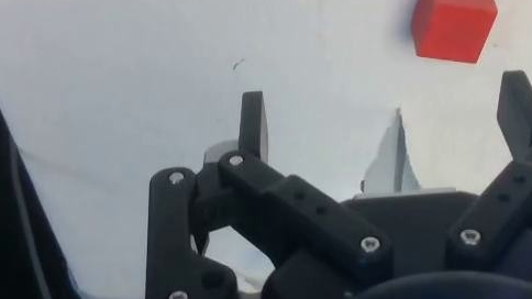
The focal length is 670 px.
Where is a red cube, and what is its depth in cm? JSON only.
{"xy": [455, 12], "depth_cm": 50.4}
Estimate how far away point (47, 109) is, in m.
0.634
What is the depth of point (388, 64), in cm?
59.6
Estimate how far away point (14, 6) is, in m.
0.558
